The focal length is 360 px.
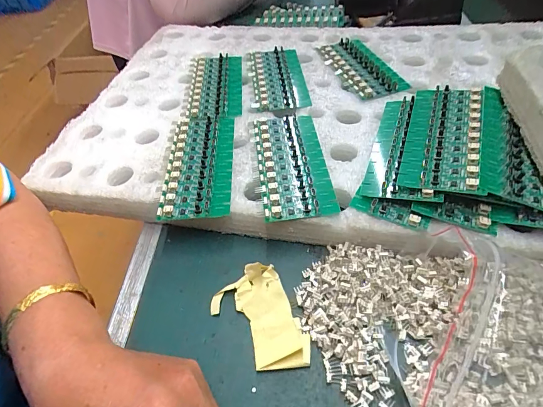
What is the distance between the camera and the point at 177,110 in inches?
16.26

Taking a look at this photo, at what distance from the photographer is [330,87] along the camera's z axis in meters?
0.422

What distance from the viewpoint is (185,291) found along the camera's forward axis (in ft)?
0.989

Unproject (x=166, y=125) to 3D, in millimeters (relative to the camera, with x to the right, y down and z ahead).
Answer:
(-115, -85, 394)

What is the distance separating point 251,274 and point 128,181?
15.4cm

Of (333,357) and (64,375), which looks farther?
(333,357)

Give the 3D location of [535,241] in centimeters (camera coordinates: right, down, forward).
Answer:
(19.3, 2.8, 26.3)

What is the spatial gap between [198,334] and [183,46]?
431mm

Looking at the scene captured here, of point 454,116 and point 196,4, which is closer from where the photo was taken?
point 454,116

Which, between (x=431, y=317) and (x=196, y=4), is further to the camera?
(x=196, y=4)

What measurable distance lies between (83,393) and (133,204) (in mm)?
179

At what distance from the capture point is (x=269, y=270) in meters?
0.281

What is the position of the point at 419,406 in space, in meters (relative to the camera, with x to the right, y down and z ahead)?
(0.092, 0.127, 0.224)

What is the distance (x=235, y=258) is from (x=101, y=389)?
0.151 metres

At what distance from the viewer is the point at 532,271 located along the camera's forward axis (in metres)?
0.256

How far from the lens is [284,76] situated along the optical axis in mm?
438

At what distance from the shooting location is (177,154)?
353 millimetres

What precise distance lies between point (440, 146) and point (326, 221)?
0.116 m

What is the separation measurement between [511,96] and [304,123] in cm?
18.7

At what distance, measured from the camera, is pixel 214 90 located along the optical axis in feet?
1.406

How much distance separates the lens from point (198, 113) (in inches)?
15.93

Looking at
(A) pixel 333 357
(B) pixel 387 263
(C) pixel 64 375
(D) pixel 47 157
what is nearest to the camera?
(C) pixel 64 375

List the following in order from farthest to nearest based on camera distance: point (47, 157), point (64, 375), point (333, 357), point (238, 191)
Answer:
point (47, 157)
point (238, 191)
point (333, 357)
point (64, 375)
